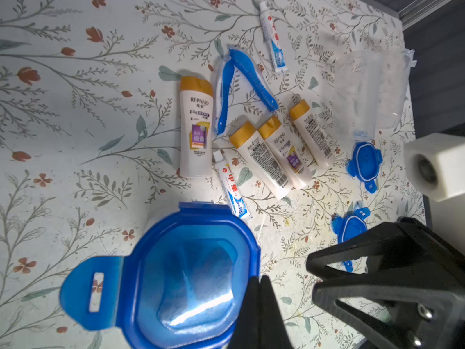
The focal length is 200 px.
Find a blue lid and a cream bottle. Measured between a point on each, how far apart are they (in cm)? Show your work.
Blue lid: pixel (175, 287), depth ≈ 10.8 cm
Cream bottle: pixel (274, 133), depth ≈ 29.6 cm
Offset in the image plane ≈ 13.7 cm
Depth offset = 29.6 − 10.8 = 18.8 cm
Total distance = √(offset in the image plane² + depth offset²) = √(13.7² + 18.8²) = 23.3 cm
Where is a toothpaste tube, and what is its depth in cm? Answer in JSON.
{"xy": [268, 26], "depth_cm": 31.2}
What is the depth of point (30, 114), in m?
0.189
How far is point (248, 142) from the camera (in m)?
0.276
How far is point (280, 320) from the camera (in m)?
0.068
